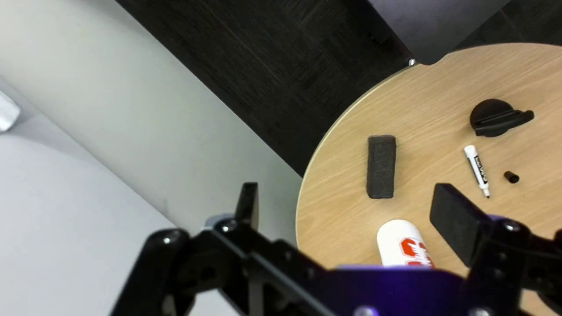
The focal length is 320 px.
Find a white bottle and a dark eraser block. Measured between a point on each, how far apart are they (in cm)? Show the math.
White bottle: at (402, 249), depth ≈ 59.1 cm
Dark eraser block: at (381, 158), depth ≈ 62.0 cm
Offset in the image plane ≈ 17.0 cm
Depth offset = 62.0 - 59.1 = 2.9 cm
Distance = √(offset in the image plane² + depth offset²) = √(17.0² + 2.9²) = 17.2 cm
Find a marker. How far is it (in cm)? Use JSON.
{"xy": [471, 152], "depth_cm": 61.2}
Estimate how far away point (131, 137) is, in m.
0.729
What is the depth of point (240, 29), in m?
1.281
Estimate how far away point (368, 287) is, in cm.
8.7
